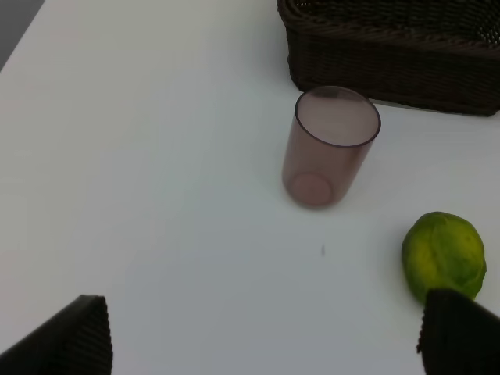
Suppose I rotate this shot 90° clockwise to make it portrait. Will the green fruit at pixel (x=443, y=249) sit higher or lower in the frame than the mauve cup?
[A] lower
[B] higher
A
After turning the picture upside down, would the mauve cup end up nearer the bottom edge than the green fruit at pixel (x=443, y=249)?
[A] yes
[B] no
A
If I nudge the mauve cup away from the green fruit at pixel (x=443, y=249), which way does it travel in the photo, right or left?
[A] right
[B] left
B
